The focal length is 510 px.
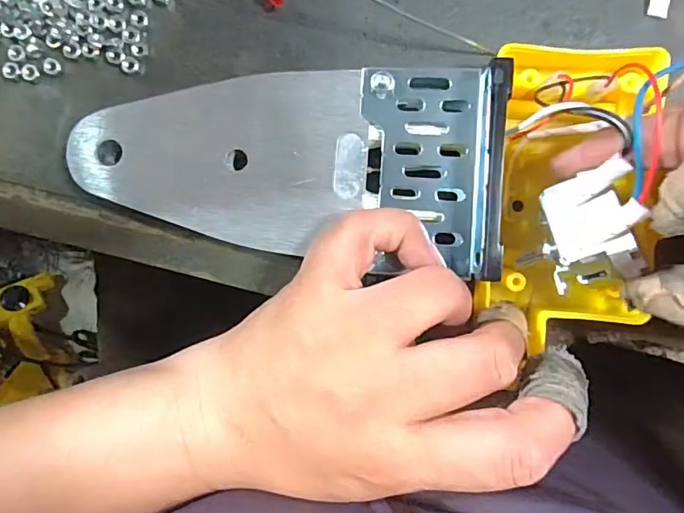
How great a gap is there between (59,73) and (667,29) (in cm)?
25.4

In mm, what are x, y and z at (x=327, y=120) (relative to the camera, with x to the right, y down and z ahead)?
(-6, -51, 186)

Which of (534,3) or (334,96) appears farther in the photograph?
(534,3)

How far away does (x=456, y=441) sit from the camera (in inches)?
6.03

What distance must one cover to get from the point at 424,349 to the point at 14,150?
185mm

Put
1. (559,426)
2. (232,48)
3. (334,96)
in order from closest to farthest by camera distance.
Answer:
(559,426), (334,96), (232,48)

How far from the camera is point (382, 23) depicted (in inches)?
8.19

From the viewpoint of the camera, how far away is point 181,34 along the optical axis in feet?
0.68

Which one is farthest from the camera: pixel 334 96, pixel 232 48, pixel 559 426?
pixel 232 48

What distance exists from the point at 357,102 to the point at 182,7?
3.53 inches

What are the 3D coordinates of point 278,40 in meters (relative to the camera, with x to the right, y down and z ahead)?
(-0.027, -0.091, 0.206)

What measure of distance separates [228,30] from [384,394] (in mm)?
158

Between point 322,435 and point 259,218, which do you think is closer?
point 322,435

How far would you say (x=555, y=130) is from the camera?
197 millimetres

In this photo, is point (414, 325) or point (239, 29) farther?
point (239, 29)

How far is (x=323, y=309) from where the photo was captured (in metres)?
0.17

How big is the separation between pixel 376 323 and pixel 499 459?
0.05 m

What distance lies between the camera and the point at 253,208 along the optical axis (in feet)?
0.62

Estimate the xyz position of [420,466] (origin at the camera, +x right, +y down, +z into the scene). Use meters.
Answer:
(0.023, 0.062, 0.156)

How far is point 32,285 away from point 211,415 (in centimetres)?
97.6

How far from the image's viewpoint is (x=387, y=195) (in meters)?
0.18

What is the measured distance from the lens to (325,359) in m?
0.16

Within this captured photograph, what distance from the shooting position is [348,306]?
0.17 m
